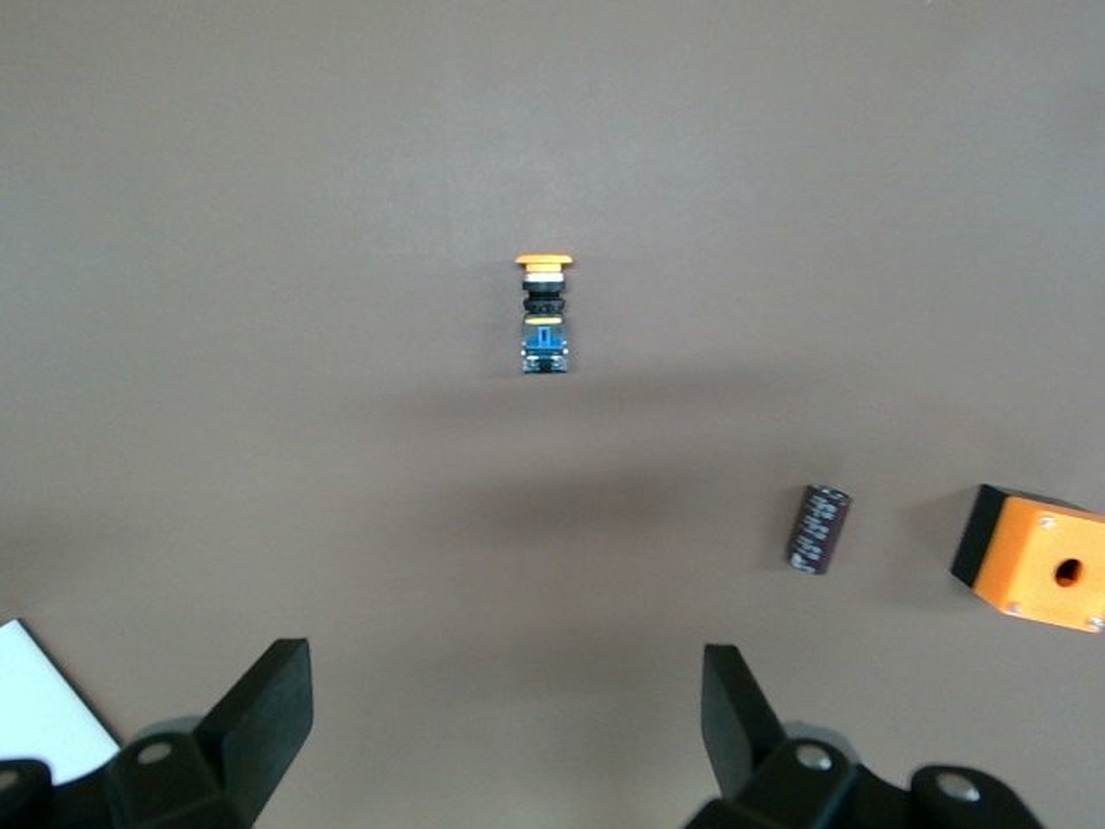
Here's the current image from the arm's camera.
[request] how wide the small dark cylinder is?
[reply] About 3.1 cm, judging by the image.
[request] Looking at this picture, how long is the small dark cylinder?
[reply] Maybe 6.6 cm.
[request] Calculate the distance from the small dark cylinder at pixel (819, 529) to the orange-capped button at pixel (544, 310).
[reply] Roughly 25.8 cm.
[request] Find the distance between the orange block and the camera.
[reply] 45.4 cm or so.
